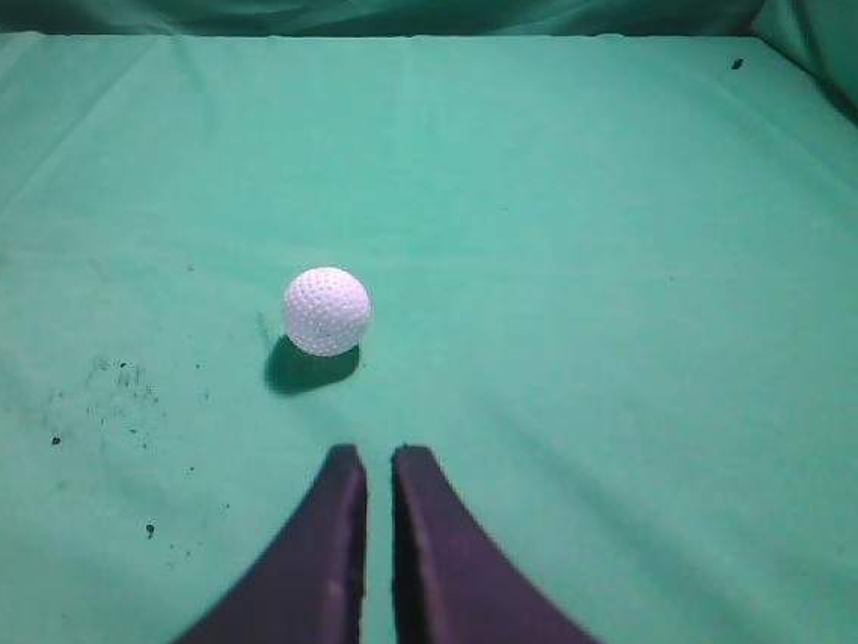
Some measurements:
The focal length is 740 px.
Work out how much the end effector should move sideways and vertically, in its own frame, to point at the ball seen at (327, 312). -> Move the gripper 16 millimetres left and 71 millimetres down.
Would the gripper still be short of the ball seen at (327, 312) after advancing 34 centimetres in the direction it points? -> No
